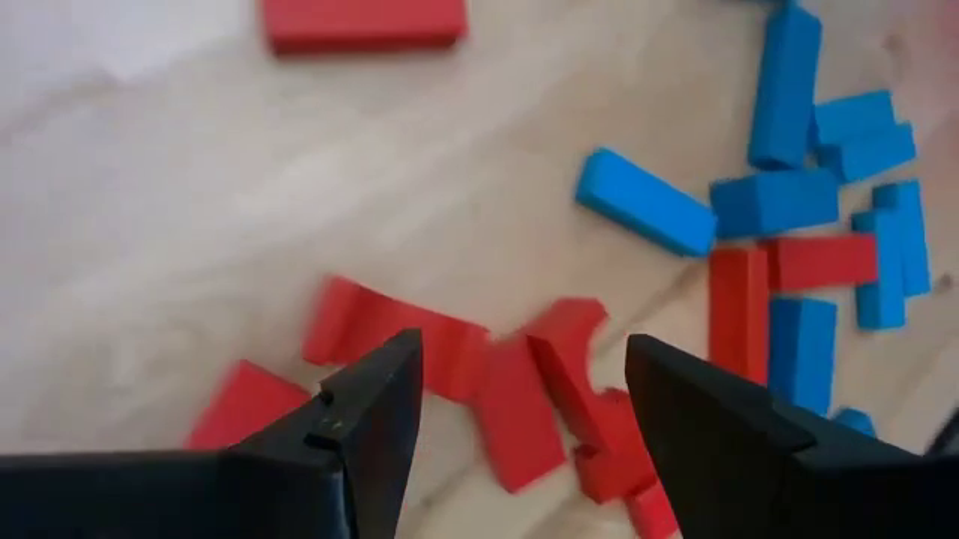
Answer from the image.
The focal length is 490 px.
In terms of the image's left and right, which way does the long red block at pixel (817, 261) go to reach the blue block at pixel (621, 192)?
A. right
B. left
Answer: B.
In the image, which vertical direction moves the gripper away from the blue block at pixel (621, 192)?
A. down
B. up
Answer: A.
